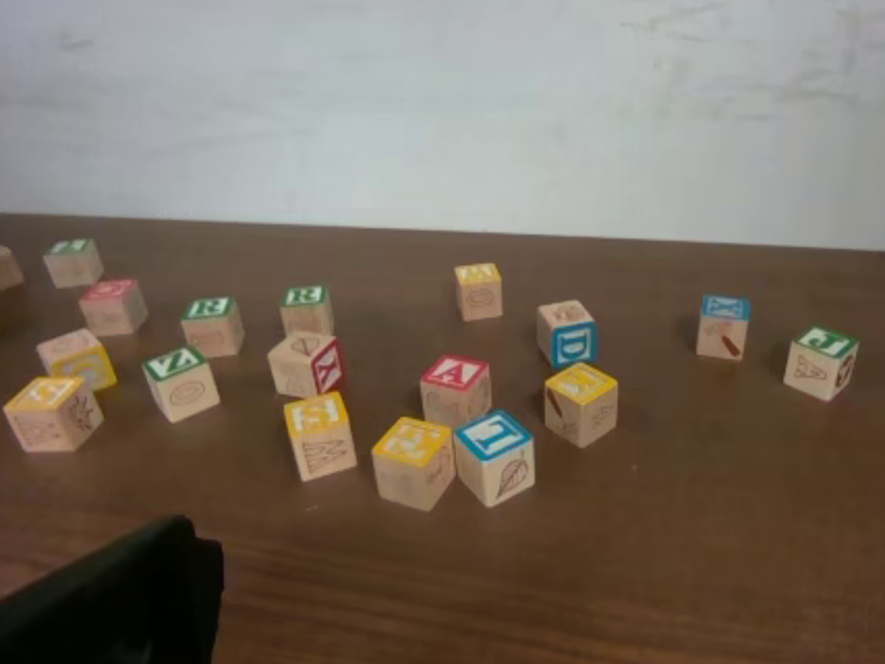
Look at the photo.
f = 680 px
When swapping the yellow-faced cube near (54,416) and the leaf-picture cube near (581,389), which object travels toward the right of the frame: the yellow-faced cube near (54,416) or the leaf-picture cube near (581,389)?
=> the yellow-faced cube
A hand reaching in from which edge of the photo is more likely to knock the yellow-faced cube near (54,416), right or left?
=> left
